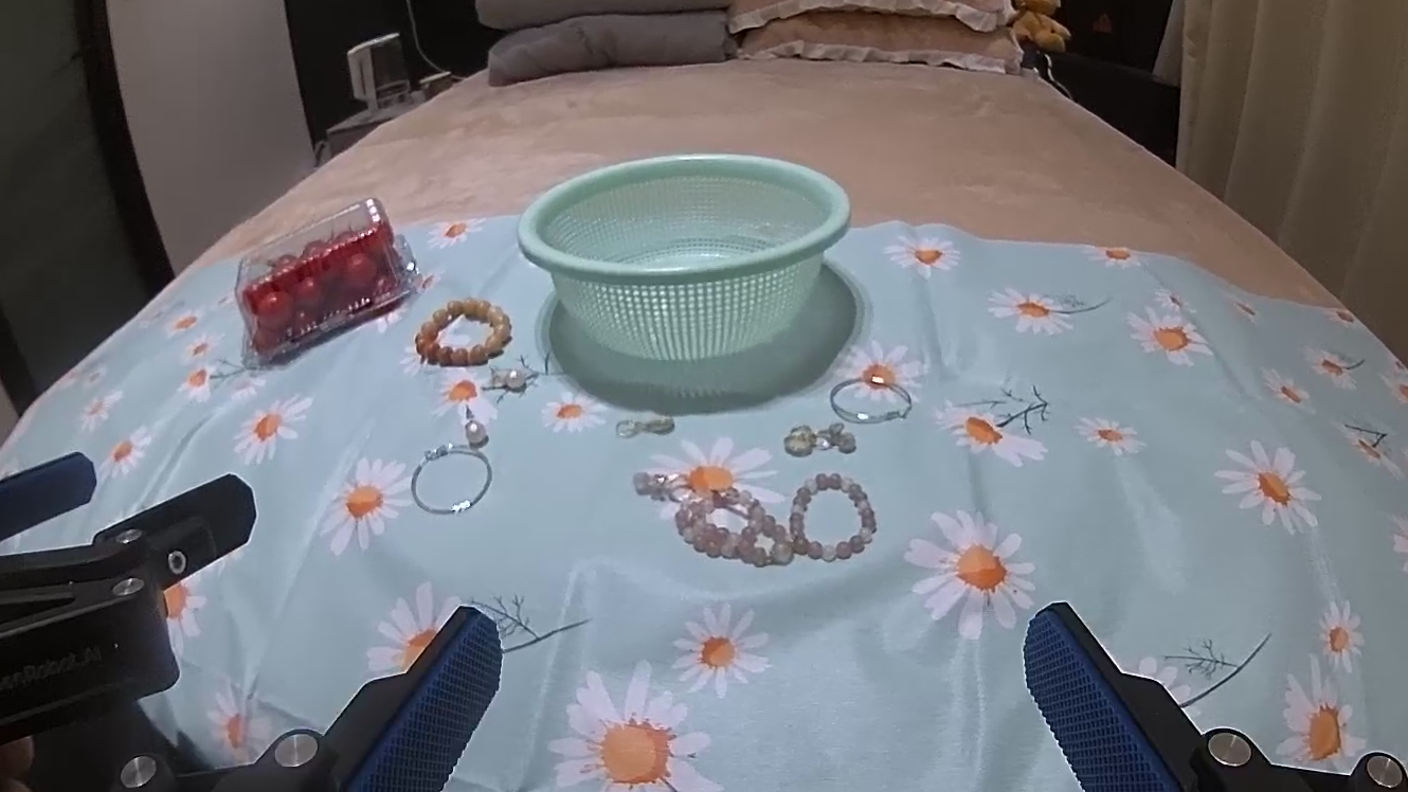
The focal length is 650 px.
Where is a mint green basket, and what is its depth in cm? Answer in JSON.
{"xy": [746, 223], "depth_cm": 48.7}
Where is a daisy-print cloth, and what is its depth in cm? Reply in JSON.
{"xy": [806, 763], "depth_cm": 21.7}
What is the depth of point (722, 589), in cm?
26.8
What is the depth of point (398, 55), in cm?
152.2
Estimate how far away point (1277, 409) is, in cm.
31.8
